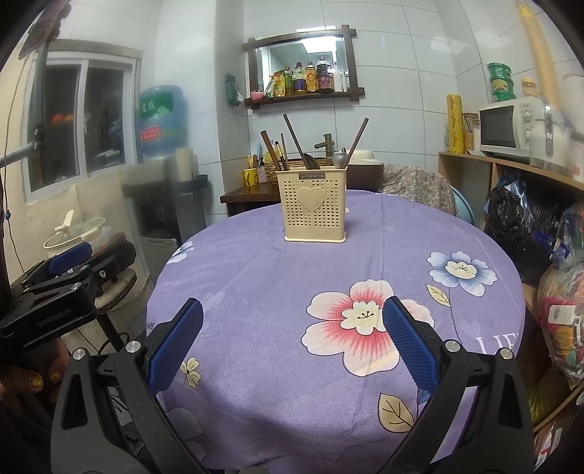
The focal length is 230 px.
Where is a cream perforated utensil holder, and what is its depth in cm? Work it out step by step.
Pixel: (311, 194)
Edges: (281, 204), (345, 204)
Span in the image = 345 - 281 = 64 px
True span ≈ 13.1 cm
Distance = focal length × true span / span in the image = 230 × 13.1 / 64 = 47.1 cm
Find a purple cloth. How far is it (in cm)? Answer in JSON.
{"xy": [252, 397], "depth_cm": 16.7}
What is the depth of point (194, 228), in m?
1.186
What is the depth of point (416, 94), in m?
1.077
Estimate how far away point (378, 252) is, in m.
0.410
